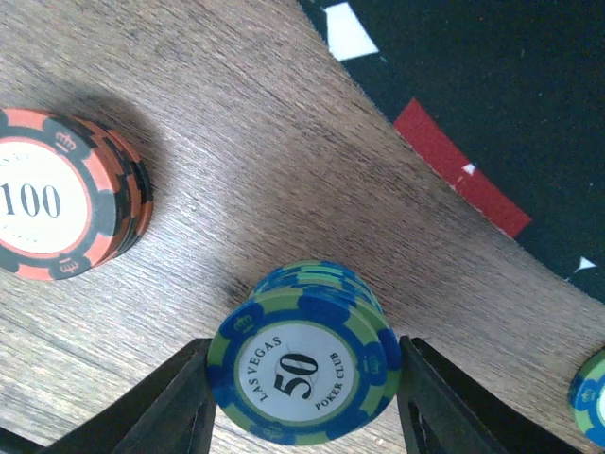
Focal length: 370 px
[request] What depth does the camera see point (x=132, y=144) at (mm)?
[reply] 95 mm
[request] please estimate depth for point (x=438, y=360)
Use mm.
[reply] 76 mm
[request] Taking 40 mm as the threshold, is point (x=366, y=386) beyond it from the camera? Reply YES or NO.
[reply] YES
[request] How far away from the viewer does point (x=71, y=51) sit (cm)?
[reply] 8.9 cm
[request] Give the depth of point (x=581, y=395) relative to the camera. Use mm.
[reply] 109 mm
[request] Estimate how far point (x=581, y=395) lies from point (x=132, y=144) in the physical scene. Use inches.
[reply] 5.8 in
